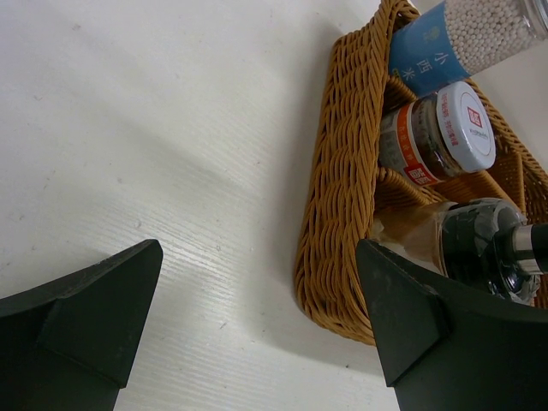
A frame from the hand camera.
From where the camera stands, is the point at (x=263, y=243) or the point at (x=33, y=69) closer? point at (x=33, y=69)
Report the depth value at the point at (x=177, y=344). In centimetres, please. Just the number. 17.7
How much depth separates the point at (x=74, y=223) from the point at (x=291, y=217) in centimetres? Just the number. 8.4
